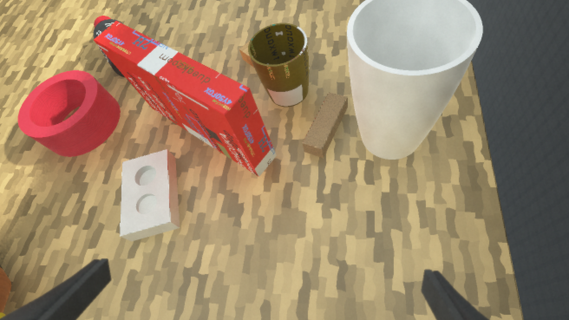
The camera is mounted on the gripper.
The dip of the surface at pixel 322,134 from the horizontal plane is 1°.
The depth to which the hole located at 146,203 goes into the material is 0.005 meters.
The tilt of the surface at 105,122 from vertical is 0°.
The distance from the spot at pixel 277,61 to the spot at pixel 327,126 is 0.116 meters.
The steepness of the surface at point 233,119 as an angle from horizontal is 90°.
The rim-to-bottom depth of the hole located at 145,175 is 0.010 meters.
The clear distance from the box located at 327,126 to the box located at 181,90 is 0.033 meters.
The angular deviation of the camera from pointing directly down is 30°.
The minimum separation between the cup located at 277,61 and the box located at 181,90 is 0.052 meters.
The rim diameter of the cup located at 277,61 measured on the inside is 0.061 meters.
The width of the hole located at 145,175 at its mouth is 0.026 meters.
